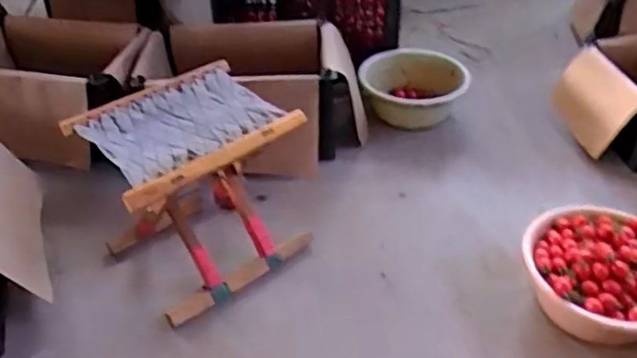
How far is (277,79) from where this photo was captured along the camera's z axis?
1.188 m

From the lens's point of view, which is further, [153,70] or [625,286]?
[153,70]

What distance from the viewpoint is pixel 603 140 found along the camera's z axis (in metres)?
1.238

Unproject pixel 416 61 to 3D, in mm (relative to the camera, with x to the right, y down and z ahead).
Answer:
(245, -292, 1481)

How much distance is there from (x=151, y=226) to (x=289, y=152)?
32.2 centimetres

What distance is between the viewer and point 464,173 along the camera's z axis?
4.153 feet

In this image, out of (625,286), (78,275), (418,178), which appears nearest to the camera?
(625,286)

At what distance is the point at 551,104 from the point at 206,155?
0.819 m

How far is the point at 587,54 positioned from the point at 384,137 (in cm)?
48.2

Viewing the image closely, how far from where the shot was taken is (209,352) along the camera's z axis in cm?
95.7

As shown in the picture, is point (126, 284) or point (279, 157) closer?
point (126, 284)

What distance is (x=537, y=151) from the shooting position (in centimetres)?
130.5

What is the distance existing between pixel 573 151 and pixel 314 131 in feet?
1.843

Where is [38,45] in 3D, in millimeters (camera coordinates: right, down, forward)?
(-711, -337, 1510)

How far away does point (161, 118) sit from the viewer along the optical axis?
937 millimetres

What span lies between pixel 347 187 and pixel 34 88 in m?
0.665

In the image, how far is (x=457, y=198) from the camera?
1.217m

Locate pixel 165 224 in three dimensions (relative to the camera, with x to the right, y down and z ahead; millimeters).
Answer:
(-281, 85, 1096)

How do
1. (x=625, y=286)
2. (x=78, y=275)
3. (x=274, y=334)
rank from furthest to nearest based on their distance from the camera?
(x=78, y=275), (x=274, y=334), (x=625, y=286)

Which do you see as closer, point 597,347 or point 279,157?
point 597,347

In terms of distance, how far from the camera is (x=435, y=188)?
123.4 centimetres

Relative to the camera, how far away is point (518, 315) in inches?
37.74

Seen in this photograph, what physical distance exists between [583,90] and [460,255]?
46.6cm
